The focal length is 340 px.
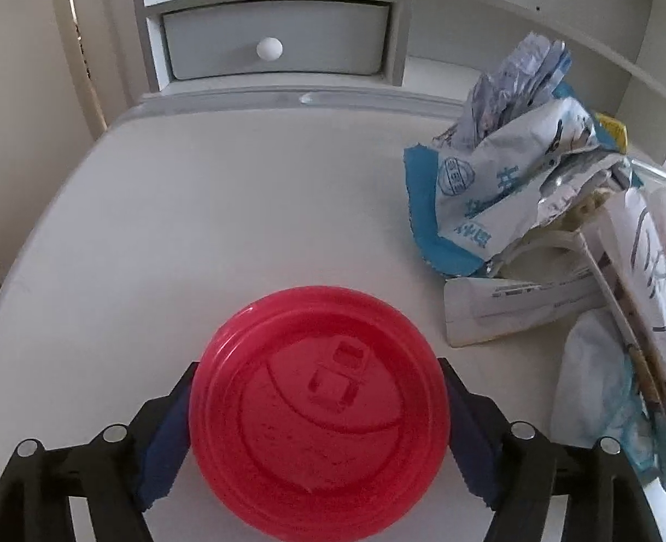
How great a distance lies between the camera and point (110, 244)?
0.16 metres

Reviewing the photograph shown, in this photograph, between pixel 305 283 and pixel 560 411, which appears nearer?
pixel 560 411

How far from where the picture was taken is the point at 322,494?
0.09m

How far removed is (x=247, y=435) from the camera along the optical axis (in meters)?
0.09

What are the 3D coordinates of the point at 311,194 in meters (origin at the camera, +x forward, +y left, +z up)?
(0.189, 0.012, 0.044)

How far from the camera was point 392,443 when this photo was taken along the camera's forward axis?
0.10m

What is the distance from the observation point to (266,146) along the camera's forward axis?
0.22 metres

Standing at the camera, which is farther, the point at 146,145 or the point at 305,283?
the point at 146,145

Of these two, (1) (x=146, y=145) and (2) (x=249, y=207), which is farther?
(1) (x=146, y=145)

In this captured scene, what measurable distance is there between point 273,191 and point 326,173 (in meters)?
0.04

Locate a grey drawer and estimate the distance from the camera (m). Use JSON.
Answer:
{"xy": [276, 42], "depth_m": 0.269}

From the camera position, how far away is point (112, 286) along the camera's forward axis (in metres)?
0.14

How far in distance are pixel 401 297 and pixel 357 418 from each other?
6.6 centimetres

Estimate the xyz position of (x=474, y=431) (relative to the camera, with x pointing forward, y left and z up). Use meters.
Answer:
(0.079, -0.040, -0.044)

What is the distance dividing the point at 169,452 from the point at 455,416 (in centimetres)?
8.6

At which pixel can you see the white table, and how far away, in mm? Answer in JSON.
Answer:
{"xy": [205, 206], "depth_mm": 178}

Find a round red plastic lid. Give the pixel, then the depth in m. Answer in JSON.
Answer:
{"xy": [319, 415], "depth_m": 0.099}

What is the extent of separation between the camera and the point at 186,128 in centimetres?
23.5

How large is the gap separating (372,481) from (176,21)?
0.39 metres

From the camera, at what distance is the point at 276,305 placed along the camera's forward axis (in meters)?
0.11
